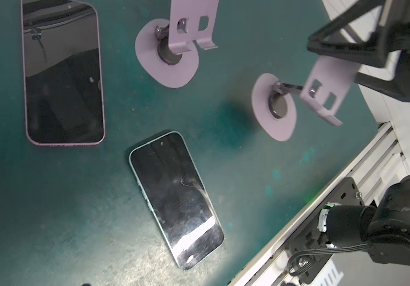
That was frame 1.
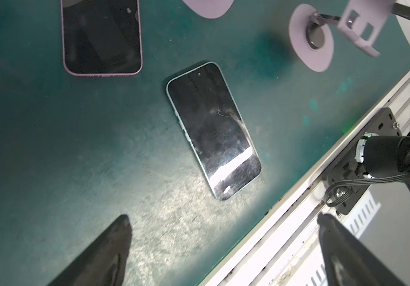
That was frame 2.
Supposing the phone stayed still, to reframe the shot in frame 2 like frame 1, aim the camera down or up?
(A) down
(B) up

(B) up

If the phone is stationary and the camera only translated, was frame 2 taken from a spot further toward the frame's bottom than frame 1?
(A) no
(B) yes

(B) yes

